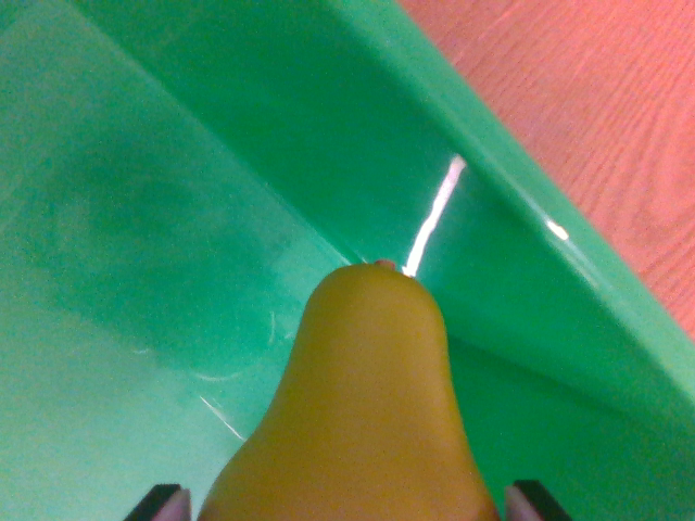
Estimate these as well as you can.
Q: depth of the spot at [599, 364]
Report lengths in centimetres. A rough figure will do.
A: 20 cm
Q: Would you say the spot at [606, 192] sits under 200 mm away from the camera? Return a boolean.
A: False
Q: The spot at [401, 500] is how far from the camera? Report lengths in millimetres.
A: 110 mm
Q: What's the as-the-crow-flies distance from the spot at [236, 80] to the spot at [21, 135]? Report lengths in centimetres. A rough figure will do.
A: 9 cm
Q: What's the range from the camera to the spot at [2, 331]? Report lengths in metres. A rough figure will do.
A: 0.24 m
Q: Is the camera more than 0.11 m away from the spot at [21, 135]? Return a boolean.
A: True
